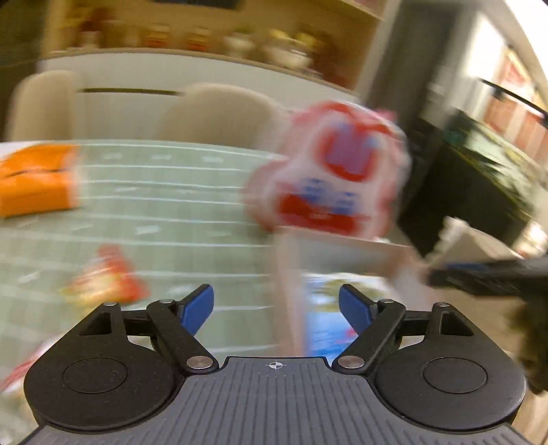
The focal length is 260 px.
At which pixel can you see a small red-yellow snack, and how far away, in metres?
(106,280), 0.218 metres

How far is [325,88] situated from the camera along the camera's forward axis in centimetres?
113.1

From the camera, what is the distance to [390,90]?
2.479 metres

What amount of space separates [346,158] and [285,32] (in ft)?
4.164

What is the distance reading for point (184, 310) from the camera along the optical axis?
0.096 metres

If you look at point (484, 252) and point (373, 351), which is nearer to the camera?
point (373, 351)

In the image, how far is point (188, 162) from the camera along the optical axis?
0.457m

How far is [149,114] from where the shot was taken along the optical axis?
3.369 feet

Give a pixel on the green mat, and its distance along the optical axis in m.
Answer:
(171, 205), 0.369 m

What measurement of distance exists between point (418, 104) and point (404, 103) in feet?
0.573

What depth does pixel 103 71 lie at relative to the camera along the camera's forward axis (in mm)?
831

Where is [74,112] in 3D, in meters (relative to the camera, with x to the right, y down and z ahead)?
(-0.870, -0.494, 0.783)

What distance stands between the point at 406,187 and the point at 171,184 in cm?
214.9

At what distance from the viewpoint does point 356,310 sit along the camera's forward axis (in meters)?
0.113

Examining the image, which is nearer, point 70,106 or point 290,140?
point 290,140

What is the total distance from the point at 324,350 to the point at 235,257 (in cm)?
16.3

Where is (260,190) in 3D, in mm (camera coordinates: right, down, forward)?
(-19, -47, 340)

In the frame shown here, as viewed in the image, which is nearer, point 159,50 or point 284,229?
point 284,229

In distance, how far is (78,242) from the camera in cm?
25.9
